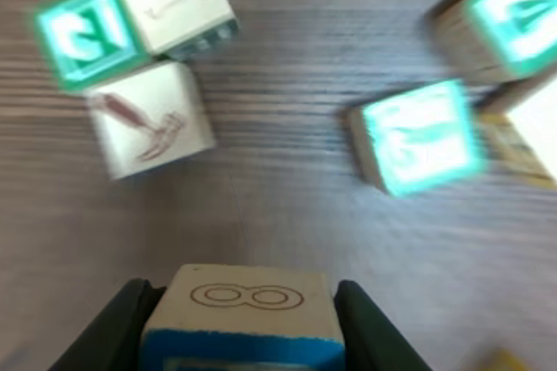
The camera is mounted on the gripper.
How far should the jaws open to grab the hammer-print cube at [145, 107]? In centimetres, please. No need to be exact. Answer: About 3 centimetres.
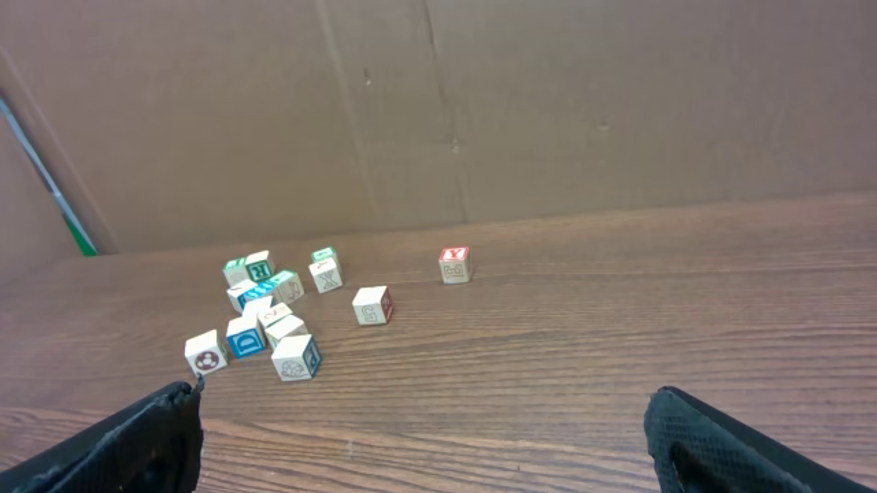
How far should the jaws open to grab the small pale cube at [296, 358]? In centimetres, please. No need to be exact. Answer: About 4 centimetres.
